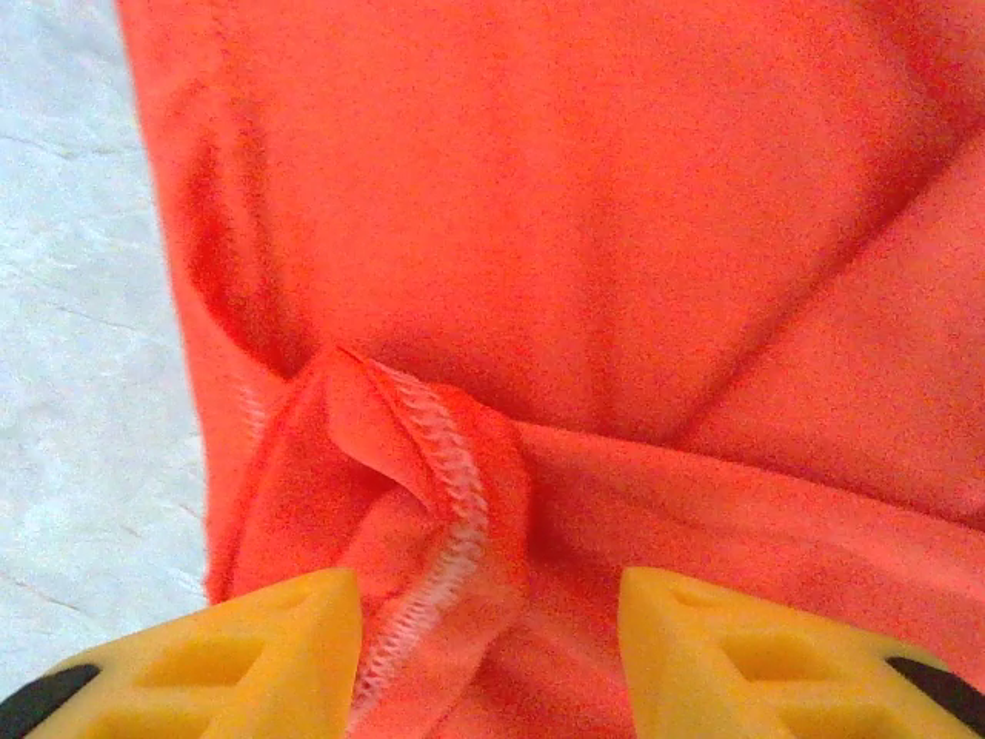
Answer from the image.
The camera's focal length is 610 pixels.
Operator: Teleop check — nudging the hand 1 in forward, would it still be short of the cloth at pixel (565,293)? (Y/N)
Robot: Y
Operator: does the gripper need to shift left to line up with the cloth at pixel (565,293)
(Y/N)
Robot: N
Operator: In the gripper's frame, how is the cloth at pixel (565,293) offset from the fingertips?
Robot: right: 0.6 in; up: 1.4 in; forward: 1.6 in
